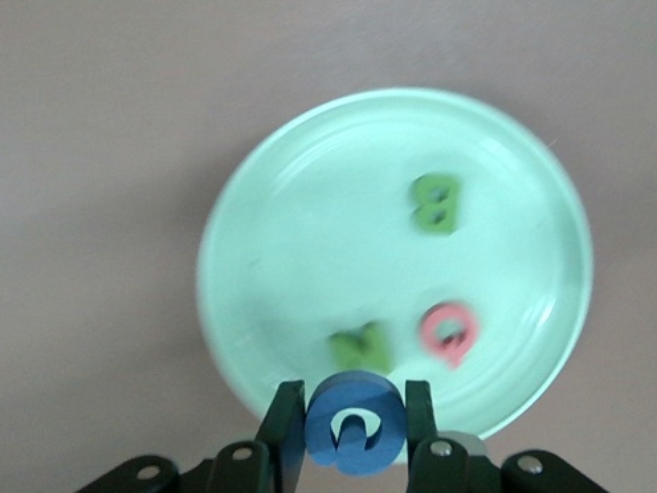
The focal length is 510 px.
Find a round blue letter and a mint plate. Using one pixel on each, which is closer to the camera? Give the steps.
Round blue letter: pixel (353, 430), depth ≈ 14.9 cm
Mint plate: pixel (319, 207), depth ≈ 27.2 cm
Compare the depths: 14.9 < 27.2
Closer: round blue letter
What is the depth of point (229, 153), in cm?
26.5
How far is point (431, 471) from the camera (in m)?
0.108
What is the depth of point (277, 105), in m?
0.262
